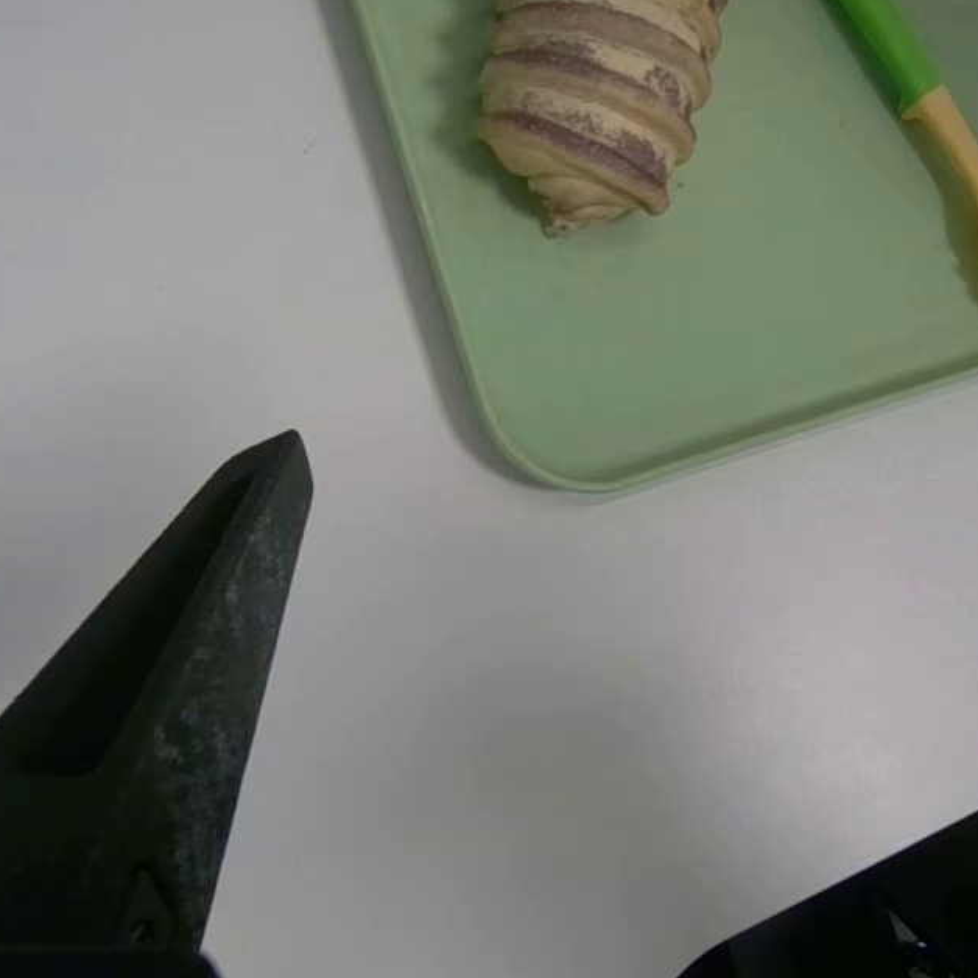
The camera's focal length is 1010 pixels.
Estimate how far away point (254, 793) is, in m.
0.262
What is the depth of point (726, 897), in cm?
30.4
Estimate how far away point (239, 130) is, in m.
0.277
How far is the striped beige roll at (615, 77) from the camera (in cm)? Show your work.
Real size ≈ 6.3 cm
Endpoints: (489, 57), (709, 93)
Apparent size = √((709 − 489)² + (93 − 57)²) = 223 px
Depth = focal length × real size / apparent size = 1010 × 6.3 / 223 = 28.5 cm
